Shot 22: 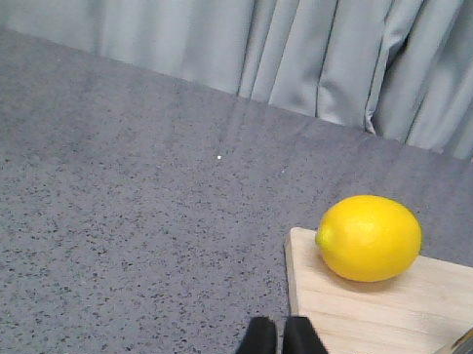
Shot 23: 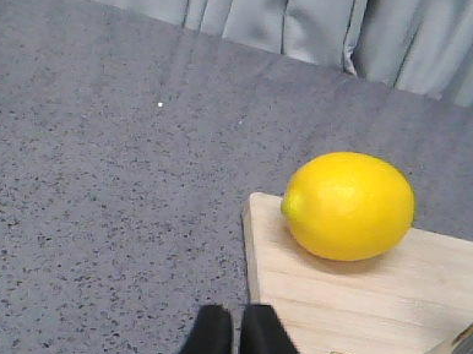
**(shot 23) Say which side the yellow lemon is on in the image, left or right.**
right

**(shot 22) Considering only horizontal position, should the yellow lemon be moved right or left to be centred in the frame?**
left

